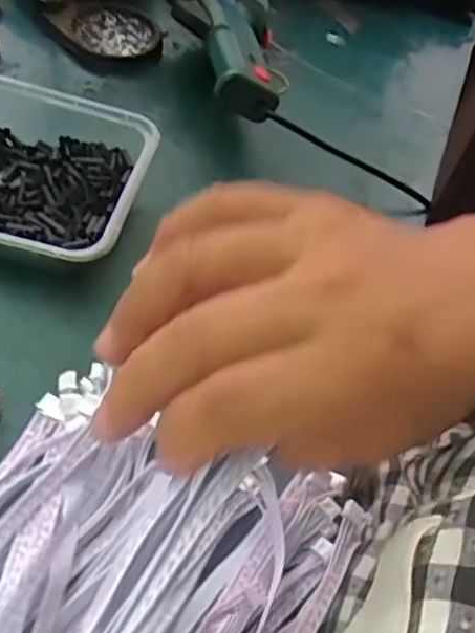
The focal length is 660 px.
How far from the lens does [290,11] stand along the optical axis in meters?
0.51

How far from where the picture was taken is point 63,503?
0.880 feet

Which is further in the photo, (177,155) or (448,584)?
(177,155)

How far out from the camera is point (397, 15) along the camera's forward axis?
0.54 m

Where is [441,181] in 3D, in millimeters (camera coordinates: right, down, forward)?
(292, -193, 927)

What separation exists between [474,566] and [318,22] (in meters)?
0.45

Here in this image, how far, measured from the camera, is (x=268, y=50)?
47.6cm

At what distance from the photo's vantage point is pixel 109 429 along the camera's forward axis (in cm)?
19.6

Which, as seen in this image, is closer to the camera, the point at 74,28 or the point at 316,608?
the point at 316,608

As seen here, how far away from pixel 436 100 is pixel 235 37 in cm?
16.1

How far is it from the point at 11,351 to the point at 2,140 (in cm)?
13.6

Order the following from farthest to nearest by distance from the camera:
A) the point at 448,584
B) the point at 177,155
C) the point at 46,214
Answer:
the point at 177,155 > the point at 46,214 > the point at 448,584

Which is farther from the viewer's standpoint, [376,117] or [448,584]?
[376,117]

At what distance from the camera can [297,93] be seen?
0.47 meters

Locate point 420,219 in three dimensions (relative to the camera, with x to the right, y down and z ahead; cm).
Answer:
(12.1, -6.4, 43.0)

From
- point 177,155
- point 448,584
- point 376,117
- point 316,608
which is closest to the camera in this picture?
point 448,584

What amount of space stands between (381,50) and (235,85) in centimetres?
17.6

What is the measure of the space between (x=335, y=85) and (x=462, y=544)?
38.5cm

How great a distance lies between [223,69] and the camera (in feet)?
1.34

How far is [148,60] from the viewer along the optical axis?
1.517 feet

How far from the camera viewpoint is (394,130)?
46.1 cm

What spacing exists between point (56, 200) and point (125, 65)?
13.7cm

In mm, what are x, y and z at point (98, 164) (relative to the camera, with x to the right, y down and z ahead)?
(-79, -87, 378)
